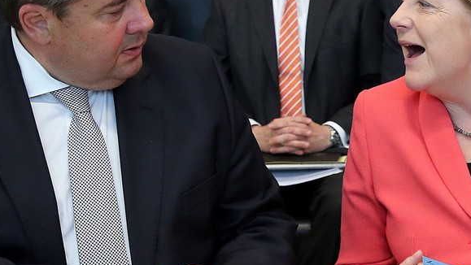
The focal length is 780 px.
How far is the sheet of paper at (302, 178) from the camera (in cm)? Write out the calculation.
Edge pixels: (272, 174), (342, 171)
Real span ≈ 24.6 cm
Apparent span = √((342 − 272)² + (174 − 171)²) = 70 px
Depth = focal length × real span ÷ apparent span = 780 × 24.6 ÷ 70 = 274.1 cm
